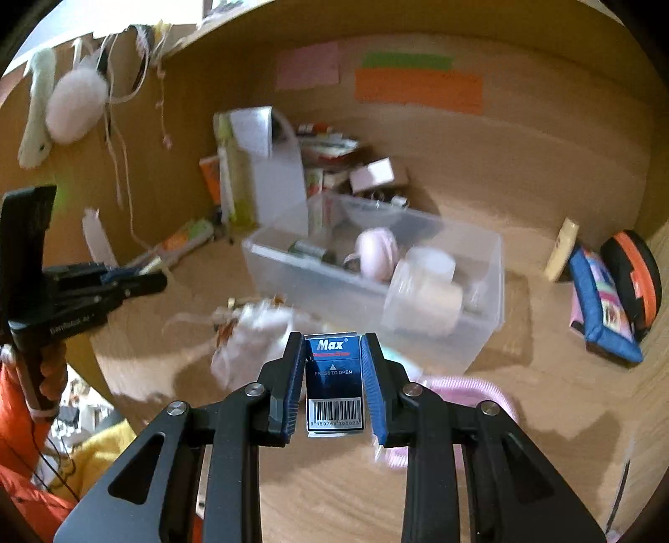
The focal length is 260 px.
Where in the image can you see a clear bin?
(481, 301)

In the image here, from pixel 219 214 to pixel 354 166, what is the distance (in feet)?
0.95

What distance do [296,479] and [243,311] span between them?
0.14 metres

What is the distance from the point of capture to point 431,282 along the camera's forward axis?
0.21m

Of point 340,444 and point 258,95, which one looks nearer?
point 340,444

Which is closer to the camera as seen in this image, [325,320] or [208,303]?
[325,320]

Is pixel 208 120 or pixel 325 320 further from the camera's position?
pixel 208 120

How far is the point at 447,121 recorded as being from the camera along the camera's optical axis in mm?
307

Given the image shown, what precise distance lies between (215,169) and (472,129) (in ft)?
1.49

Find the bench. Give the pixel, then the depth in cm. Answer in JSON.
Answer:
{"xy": [527, 420], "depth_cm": 15.2}

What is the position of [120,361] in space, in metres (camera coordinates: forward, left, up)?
(0.220, 0.254, -0.101)

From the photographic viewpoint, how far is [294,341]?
108 mm

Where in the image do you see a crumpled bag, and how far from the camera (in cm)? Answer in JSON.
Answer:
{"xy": [255, 334], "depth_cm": 18.4}

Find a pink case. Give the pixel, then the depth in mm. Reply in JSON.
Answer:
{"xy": [376, 255], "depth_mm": 281}

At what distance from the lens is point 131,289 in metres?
0.15

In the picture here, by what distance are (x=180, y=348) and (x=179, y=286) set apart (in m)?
0.12

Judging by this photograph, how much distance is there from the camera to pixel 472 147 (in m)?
0.31

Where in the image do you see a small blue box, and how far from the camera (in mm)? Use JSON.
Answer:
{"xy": [333, 386], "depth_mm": 103}

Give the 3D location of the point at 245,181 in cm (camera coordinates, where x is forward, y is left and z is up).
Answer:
(41.2, 14.9, 16.7)

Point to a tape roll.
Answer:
(427, 293)

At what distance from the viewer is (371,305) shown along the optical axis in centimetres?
22.1

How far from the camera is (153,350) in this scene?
0.24m

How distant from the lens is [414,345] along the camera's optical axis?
224 mm
